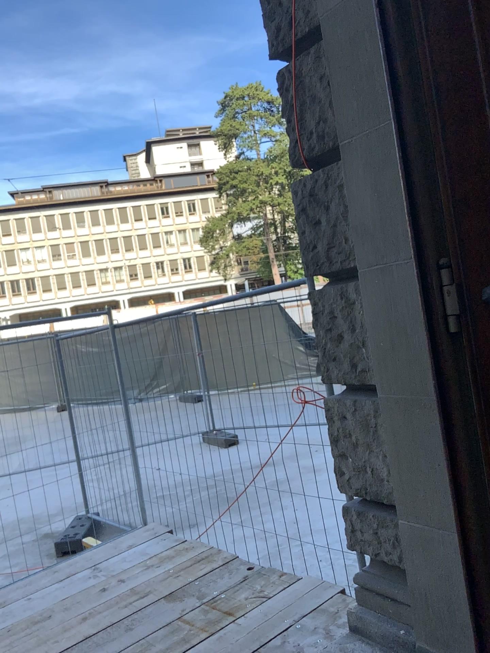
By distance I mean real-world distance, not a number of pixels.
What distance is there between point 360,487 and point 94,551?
2448 mm

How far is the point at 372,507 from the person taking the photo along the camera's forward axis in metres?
2.39

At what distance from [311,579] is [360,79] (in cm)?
278

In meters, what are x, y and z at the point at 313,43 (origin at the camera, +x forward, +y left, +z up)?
(2.25, -0.29, 1.14)

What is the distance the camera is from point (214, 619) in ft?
9.22

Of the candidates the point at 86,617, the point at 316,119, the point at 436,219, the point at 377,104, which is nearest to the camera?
the point at 436,219

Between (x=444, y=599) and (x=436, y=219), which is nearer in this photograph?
(x=436, y=219)

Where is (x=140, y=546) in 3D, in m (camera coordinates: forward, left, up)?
(3.92, 0.74, -1.63)

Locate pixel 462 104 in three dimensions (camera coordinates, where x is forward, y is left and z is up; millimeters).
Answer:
(1608, -642, 633)

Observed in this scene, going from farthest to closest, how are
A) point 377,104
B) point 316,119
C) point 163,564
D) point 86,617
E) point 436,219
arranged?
1. point 163,564
2. point 86,617
3. point 316,119
4. point 377,104
5. point 436,219

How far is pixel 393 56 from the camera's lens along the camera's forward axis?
1.72 meters

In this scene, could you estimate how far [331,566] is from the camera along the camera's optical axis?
151 inches

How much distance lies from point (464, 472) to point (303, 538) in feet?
9.72

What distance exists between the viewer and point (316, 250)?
248 cm

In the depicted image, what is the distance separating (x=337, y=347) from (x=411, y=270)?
60 cm

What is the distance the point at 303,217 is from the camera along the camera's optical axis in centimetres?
254

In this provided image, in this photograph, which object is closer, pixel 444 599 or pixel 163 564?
pixel 444 599

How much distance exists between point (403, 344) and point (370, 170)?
671mm

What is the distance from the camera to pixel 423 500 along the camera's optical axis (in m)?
2.03

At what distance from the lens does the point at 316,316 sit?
8.36ft

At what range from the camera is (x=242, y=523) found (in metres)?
4.91

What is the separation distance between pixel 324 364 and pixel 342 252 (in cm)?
53

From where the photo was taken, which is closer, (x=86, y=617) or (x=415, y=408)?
(x=415, y=408)
